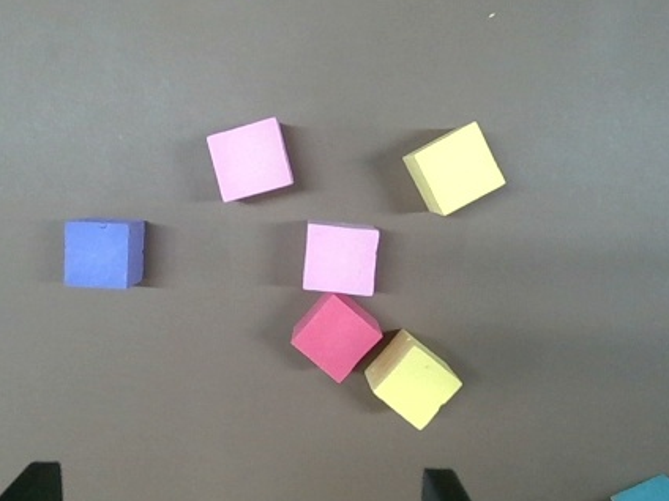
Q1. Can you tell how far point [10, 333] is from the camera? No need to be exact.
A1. The camera sees point [10, 333] at a depth of 23 inches.

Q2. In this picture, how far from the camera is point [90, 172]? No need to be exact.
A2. Seen from the camera, point [90, 172] lies at a depth of 23 inches.

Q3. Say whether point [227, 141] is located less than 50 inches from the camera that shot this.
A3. Yes

